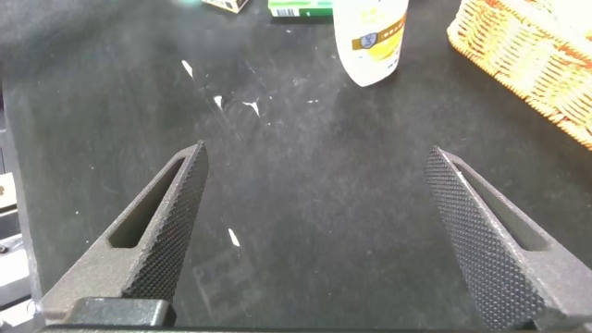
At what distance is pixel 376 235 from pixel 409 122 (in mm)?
105

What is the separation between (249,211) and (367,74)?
16.4cm

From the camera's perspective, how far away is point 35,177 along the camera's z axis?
0.33 metres

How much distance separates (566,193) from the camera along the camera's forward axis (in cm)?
22.0

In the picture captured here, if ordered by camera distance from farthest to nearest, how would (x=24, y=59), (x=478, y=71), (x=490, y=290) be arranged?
(x=24, y=59), (x=478, y=71), (x=490, y=290)

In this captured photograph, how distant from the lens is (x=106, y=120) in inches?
13.40

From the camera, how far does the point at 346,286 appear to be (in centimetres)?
22.8

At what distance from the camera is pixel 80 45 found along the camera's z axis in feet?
1.31

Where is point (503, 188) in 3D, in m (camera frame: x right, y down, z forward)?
(0.162, 0.014, 0.230)

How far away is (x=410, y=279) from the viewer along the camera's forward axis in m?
0.22

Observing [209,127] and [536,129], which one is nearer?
[536,129]

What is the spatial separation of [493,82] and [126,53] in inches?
16.14

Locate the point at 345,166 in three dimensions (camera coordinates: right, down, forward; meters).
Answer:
(0.045, -0.002, 0.264)

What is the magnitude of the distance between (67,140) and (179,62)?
0.516 feet

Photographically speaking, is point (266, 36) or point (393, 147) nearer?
point (393, 147)

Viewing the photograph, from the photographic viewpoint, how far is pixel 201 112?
12.55 inches

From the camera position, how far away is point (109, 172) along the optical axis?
0.31 meters

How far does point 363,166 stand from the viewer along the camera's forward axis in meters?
0.26

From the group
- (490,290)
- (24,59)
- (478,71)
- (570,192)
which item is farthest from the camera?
(24,59)

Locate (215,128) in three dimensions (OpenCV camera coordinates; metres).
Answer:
(-0.081, -0.043, 0.308)

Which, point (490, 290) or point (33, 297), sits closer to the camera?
point (490, 290)

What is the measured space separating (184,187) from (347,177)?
0.17m

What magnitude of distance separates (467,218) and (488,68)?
228 millimetres
